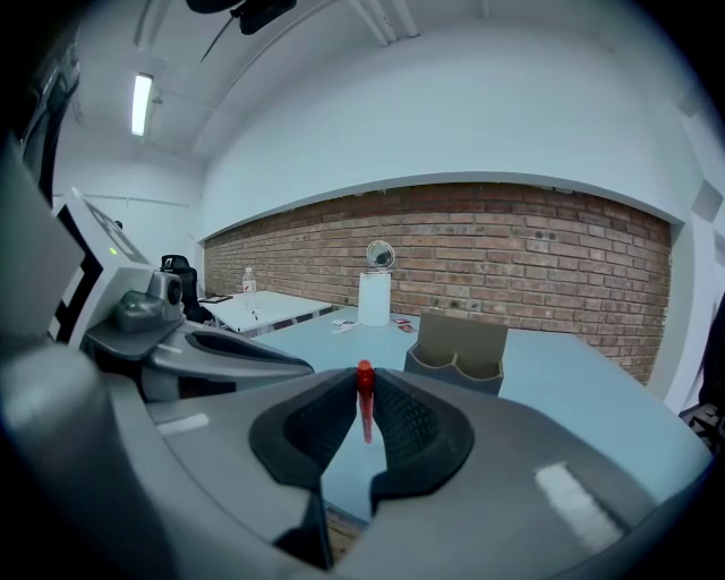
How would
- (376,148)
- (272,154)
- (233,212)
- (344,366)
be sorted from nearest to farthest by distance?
(344,366) < (376,148) < (272,154) < (233,212)

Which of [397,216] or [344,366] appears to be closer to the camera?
[344,366]

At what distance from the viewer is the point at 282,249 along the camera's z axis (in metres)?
1.263

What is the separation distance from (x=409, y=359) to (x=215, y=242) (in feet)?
10.159

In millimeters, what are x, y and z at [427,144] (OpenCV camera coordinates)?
(277, -630, 598)

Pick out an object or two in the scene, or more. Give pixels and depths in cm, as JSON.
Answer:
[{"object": "slim red pen", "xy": [365, 398], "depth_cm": 10.3}]

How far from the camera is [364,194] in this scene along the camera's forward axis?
90.0cm

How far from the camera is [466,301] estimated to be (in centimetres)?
70.7

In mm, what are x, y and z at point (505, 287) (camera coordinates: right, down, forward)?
(612, -1, 619)

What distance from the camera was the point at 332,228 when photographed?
3.339 feet

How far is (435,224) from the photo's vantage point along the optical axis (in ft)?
2.441

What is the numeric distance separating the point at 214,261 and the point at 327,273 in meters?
2.407

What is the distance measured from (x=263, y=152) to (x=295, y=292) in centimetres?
129.4

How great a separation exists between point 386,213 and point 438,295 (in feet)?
1.607

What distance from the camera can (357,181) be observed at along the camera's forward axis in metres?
0.771

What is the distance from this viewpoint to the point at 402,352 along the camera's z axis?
459mm

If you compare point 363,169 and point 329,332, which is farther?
point 363,169

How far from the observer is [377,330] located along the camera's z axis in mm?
633
